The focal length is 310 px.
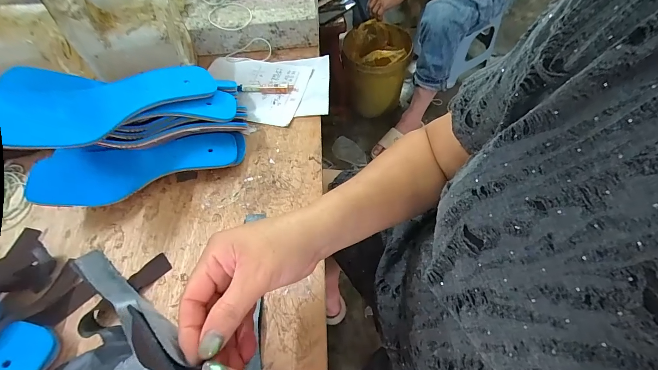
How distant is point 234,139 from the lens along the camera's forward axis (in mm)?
434

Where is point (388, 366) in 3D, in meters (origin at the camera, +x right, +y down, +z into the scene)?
(0.084, 0.257, 0.437)

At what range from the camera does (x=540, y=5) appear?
1.689 m

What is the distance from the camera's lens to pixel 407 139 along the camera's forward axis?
0.378m

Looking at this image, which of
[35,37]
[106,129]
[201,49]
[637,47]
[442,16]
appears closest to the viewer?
[637,47]

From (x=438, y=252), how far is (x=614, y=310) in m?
0.117

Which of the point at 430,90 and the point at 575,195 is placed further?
the point at 430,90

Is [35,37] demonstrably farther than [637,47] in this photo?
Yes

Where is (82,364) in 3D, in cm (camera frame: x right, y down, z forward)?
(-25.2, 18.4, 31.5)

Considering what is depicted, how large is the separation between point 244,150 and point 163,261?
0.577 feet

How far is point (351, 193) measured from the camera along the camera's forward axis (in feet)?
0.960

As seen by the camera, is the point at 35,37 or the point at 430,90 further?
the point at 430,90

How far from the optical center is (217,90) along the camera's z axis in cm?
41.6

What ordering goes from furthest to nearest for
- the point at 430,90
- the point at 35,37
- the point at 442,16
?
1. the point at 430,90
2. the point at 442,16
3. the point at 35,37

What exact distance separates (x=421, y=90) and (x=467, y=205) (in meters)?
0.979

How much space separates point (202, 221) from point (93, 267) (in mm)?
127

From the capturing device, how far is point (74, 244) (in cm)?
38.8

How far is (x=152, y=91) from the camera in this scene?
374 millimetres

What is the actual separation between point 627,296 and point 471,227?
9.1 centimetres

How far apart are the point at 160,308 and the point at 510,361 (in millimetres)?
338

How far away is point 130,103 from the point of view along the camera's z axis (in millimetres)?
363

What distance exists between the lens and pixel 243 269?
0.218m

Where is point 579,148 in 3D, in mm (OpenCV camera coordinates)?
(146, -21, 179)
